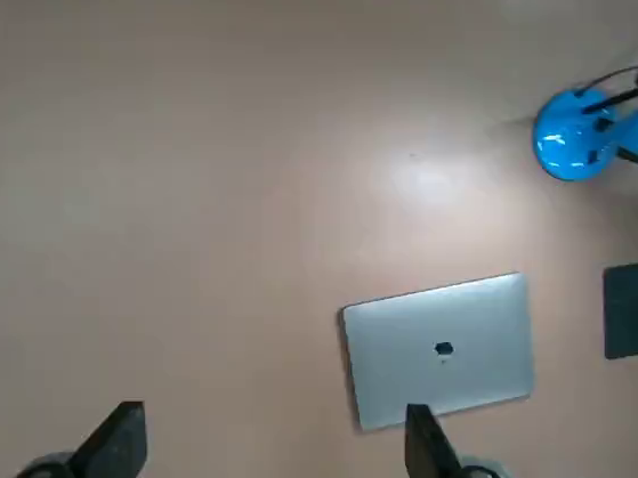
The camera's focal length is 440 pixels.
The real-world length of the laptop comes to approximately 29.8 cm.
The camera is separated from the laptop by 70.6 cm.
